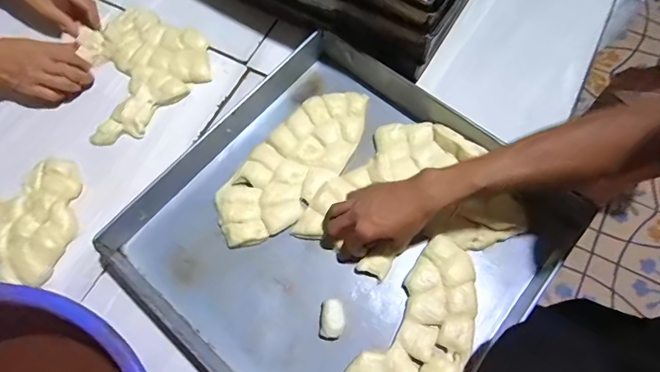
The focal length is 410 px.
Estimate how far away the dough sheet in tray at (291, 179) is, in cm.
59.9
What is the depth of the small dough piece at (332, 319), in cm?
51.8
